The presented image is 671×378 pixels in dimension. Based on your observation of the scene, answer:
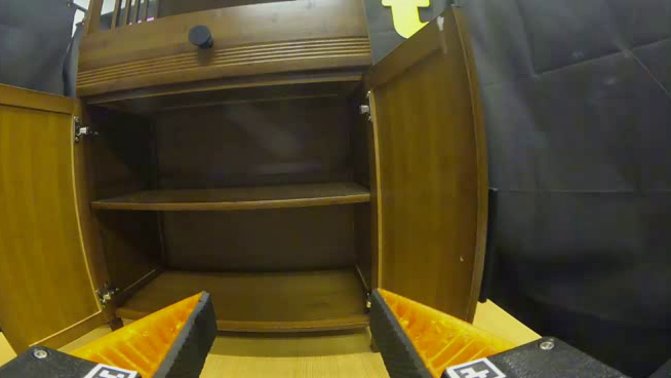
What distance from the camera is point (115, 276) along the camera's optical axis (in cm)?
57.9

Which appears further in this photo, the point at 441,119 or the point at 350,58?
the point at 350,58

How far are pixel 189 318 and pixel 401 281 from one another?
0.376 meters

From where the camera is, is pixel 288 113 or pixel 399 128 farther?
pixel 288 113

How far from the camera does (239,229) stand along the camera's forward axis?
89.4 cm

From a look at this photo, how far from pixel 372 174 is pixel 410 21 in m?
1.051

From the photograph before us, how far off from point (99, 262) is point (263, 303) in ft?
1.180

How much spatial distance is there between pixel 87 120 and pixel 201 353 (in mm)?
606

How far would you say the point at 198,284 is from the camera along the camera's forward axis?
761mm

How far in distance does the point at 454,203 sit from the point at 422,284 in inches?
5.52

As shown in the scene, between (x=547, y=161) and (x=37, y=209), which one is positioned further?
(x=547, y=161)

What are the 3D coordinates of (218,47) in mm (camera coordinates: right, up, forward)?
(-194, 266, 478)

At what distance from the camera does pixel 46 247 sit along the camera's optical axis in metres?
0.392

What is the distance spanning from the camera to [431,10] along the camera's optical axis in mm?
1201

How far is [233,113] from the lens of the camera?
828 millimetres

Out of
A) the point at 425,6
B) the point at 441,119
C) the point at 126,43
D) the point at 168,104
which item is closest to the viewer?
the point at 441,119

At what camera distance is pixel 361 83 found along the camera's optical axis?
1.796 feet

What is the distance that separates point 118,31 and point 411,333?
67.3 centimetres

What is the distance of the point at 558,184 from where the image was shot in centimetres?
78.4

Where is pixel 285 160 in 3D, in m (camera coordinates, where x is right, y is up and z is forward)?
(-0.131, 0.084, 0.860)

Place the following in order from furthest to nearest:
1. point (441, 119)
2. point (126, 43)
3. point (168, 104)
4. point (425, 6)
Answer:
point (425, 6) → point (168, 104) → point (126, 43) → point (441, 119)

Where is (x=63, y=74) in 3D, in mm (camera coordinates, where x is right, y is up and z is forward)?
(-1206, 543, 1008)

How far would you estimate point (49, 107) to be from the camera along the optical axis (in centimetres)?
38.2
